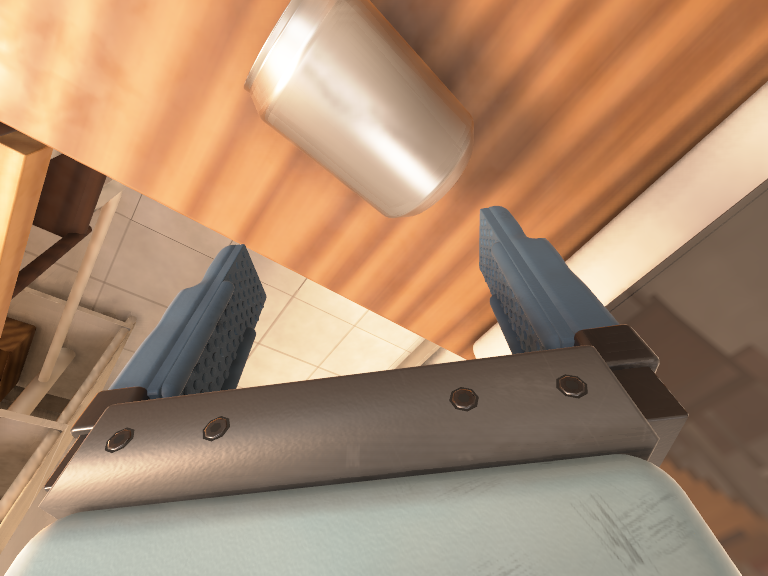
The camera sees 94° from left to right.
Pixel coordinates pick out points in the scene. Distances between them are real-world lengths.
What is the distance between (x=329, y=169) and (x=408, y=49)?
3.18 inches

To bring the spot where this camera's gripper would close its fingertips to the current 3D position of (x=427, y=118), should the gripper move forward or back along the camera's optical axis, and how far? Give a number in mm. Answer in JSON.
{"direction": "forward", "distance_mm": 52}

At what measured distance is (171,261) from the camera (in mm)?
1303

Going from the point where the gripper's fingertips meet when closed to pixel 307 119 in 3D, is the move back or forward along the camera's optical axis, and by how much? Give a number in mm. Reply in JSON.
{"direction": "forward", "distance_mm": 43}

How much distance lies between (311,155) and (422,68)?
0.268 ft

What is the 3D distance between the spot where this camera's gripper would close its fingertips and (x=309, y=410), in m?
0.10

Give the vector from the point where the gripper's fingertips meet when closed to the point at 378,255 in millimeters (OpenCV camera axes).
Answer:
(2, -18, 197)

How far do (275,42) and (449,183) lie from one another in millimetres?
120

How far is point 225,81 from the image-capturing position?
253 mm

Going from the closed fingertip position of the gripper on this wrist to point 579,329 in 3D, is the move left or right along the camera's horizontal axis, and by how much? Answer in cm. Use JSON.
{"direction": "right", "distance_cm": 5.2}

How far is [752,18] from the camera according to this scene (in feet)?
0.89

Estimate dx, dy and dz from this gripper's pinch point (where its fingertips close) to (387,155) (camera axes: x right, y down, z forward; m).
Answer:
(0.010, -0.063, 0.055)

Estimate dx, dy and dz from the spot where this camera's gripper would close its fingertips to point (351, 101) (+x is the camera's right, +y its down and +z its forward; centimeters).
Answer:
(-0.9, -8.4, 3.7)

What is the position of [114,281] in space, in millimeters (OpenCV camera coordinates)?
(-987, -24, 1322)

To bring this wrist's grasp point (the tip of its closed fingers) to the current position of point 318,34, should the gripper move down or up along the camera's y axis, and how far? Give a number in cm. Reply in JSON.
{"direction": "up", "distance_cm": 10.8}

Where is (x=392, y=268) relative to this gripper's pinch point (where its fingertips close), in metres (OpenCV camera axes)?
(0.016, -0.006, 0.208)

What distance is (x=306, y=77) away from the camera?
7.12 inches

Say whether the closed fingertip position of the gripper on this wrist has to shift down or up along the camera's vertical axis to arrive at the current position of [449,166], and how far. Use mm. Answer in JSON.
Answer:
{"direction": "up", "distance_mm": 60}

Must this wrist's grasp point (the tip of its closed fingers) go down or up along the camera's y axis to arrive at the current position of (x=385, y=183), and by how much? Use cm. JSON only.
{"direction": "up", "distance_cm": 5.0}

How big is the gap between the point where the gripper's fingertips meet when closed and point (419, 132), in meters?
0.10
